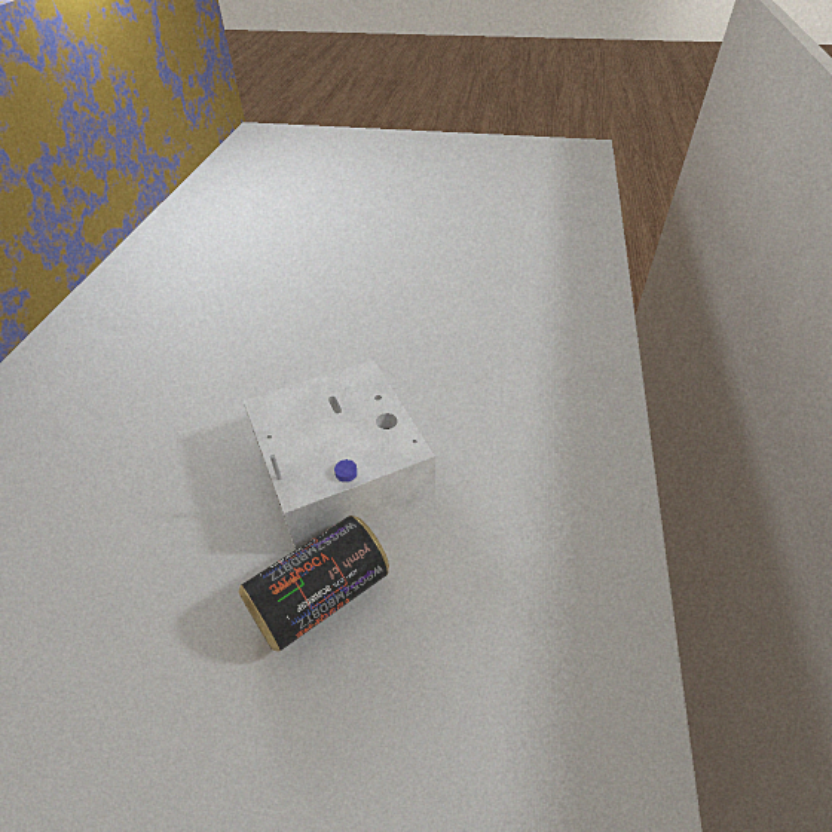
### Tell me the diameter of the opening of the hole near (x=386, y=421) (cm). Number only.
2.3

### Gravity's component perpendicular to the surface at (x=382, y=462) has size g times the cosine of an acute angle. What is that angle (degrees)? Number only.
0

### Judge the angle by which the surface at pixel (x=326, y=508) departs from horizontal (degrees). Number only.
90

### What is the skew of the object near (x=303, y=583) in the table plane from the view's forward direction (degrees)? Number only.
53

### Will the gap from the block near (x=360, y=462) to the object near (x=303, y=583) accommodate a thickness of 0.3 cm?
yes

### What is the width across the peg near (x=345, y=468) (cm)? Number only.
2.1

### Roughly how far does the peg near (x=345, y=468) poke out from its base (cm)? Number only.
0.8

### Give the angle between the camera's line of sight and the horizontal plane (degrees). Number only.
47

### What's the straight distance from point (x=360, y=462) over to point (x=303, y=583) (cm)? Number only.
12.7

